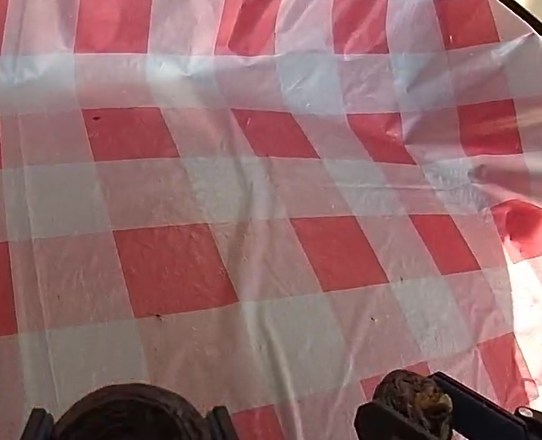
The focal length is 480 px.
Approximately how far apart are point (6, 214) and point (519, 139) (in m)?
0.39

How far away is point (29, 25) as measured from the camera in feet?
0.92

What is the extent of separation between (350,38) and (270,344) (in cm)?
29.7

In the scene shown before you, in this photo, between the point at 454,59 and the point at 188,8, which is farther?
the point at 454,59

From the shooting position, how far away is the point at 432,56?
41.7 centimetres

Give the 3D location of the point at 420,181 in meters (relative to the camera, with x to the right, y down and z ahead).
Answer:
(0.133, -0.037, 0.408)

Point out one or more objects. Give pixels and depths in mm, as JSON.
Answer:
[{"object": "checkered bench", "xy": [133, 200], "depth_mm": 269}]

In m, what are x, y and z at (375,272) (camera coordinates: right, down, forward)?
(0.069, 0.031, 0.308)

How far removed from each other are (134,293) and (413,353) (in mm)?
171

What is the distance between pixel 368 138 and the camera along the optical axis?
417 mm

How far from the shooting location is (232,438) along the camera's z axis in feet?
0.32

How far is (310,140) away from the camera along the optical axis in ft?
1.24

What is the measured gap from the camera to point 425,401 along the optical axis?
6.46 inches

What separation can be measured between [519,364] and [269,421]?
0.721 ft

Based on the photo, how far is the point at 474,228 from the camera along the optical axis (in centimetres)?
40.0

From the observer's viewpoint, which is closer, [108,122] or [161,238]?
[161,238]

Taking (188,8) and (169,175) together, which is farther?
(188,8)

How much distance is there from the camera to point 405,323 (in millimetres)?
290
